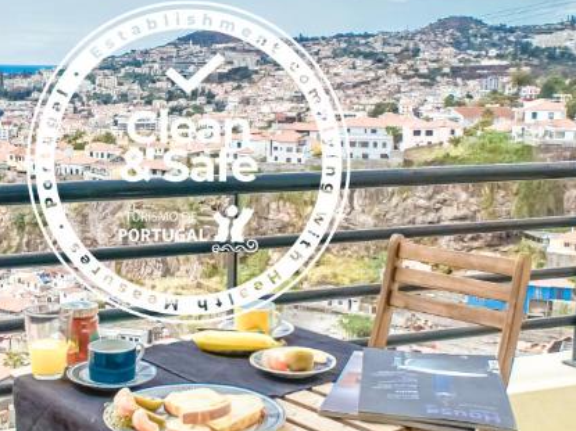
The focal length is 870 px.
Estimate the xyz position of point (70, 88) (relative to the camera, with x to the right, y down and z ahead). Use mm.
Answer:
(-719, -421, 2796)

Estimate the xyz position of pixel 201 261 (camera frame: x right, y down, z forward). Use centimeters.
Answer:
(-26, 14, 257)

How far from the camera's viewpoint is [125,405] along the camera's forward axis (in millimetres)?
1504

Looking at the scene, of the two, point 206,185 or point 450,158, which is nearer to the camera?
point 206,185

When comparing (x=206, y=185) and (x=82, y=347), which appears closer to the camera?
(x=82, y=347)

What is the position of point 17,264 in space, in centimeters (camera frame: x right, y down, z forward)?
(-70, 13, 217)

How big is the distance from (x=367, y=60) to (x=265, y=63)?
6.21 ft

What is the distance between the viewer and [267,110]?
334cm

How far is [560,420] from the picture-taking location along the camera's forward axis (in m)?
2.89

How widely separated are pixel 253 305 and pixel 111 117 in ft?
3.95

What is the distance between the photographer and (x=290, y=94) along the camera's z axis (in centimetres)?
329

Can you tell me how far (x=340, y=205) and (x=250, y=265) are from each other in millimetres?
347

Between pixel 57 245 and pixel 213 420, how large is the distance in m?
1.09

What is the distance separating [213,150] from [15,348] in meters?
1.09

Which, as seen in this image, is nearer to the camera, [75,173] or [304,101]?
[75,173]

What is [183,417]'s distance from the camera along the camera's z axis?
1440mm

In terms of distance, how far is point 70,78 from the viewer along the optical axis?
2766 mm

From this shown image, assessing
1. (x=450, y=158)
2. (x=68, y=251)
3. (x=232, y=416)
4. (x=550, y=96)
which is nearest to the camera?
(x=232, y=416)

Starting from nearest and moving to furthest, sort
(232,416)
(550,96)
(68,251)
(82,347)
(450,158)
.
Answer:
(232,416) → (82,347) → (68,251) → (450,158) → (550,96)

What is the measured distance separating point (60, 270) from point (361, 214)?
3.13ft

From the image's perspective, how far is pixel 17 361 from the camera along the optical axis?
217cm

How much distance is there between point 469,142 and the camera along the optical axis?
429cm

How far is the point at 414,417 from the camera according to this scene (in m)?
1.47
